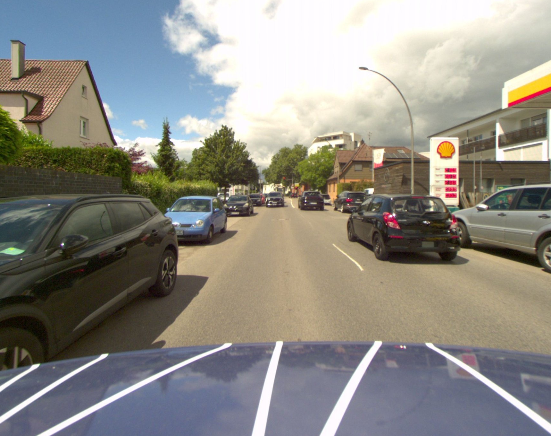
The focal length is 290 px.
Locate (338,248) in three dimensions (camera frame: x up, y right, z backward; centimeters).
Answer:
(-86, 184, -850)

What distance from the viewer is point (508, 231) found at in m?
6.41

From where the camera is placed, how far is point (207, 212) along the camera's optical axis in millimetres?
10687

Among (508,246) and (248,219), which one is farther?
(248,219)

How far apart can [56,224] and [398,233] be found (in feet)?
16.8

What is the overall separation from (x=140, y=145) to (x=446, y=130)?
34086 millimetres

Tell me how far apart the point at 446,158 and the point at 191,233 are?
56.6ft

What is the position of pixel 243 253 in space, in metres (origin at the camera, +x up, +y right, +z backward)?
(-0.96, -0.88, -8.28)

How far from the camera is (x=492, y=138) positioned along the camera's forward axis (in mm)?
26971

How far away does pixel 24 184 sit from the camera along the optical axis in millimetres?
6342

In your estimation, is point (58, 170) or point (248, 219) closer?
point (58, 170)

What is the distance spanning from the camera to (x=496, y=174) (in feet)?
69.8

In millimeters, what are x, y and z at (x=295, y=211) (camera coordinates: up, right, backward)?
(562, 1675, -24645)

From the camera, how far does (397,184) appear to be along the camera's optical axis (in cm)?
2264

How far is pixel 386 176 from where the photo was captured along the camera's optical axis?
81.9 feet

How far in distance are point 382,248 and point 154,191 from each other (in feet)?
32.6

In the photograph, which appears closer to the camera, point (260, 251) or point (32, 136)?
point (260, 251)

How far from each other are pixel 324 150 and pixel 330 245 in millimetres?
48770

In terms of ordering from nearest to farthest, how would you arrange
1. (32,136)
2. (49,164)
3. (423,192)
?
(49,164), (32,136), (423,192)

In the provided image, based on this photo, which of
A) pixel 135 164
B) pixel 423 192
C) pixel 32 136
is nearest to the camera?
pixel 32 136

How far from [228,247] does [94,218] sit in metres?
5.95

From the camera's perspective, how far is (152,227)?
4438 millimetres

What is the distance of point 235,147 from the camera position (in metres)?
32.2
